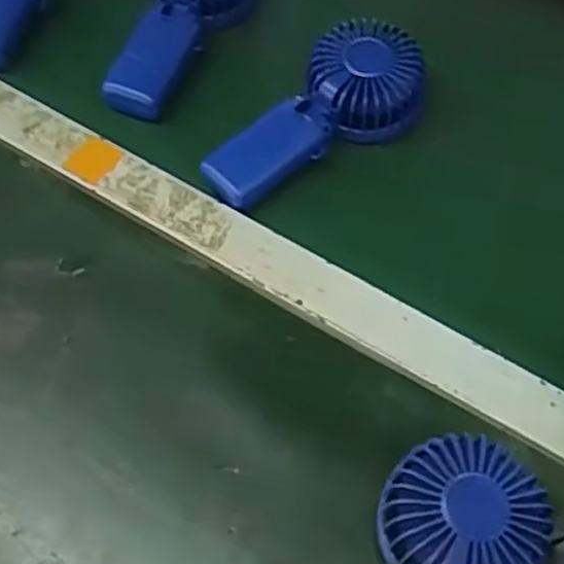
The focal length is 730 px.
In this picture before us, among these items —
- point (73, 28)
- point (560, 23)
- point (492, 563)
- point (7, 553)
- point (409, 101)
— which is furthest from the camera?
point (560, 23)

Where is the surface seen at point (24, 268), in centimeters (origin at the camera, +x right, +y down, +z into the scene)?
(-16.5, -0.9, 47.9)

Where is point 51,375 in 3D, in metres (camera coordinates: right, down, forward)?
(-0.140, 0.057, 0.452)

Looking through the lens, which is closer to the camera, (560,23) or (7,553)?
(7,553)

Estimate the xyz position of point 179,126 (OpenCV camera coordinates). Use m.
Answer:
(-0.075, -0.115, 0.547)

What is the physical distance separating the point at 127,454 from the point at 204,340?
8.2cm

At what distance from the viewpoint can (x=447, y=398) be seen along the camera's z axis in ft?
1.444

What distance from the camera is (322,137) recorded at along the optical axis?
20.17 inches

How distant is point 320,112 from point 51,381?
0.839ft

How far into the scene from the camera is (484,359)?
448 mm

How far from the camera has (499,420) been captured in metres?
0.434

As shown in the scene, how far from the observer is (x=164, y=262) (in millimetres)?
478

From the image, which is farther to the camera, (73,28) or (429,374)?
(73,28)

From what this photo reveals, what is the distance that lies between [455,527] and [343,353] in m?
0.132

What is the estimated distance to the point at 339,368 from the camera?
17.55 inches

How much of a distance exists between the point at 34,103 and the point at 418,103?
0.275m

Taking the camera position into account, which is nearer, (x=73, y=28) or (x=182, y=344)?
(x=182, y=344)

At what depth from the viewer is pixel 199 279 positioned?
47.6 cm

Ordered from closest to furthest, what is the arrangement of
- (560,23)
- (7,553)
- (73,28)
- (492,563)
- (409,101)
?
(492,563) < (7,553) < (409,101) < (73,28) < (560,23)

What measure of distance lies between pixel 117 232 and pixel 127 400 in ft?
0.378

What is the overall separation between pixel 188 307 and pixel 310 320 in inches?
3.05

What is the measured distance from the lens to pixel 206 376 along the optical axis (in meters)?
0.447

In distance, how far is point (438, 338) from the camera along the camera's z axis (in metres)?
0.457
